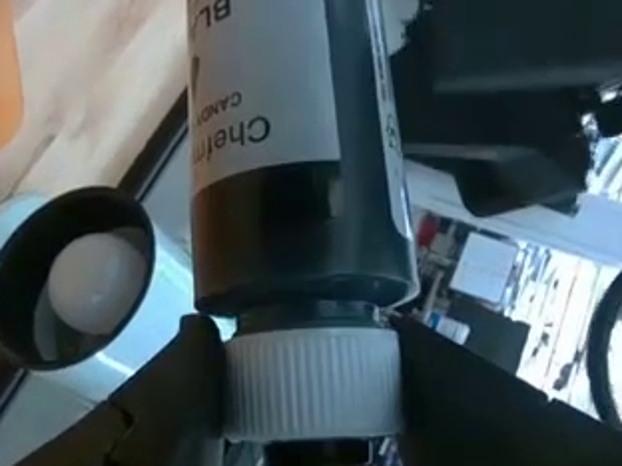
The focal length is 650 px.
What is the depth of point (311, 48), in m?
0.101
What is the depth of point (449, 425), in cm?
7.9
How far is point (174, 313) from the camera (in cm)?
35.7
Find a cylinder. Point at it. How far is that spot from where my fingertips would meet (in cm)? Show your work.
Where the fingertips would meet: at (308, 343), depth: about 10.9 cm
Cylinder: at (302, 204), depth: about 9.5 cm
Forward = object depth - fingertip depth = 9.5 - 10.9 = -1.4 cm
Right of the fingertips: about -0.2 cm
Down from the fingertips: about -2.3 cm
Straight-line distance = sqrt(forward^2 + right^2 + down^2) = sqrt((-1.4)^2 + (-0.2)^2 + (-2.3)^2) = 2.7 cm
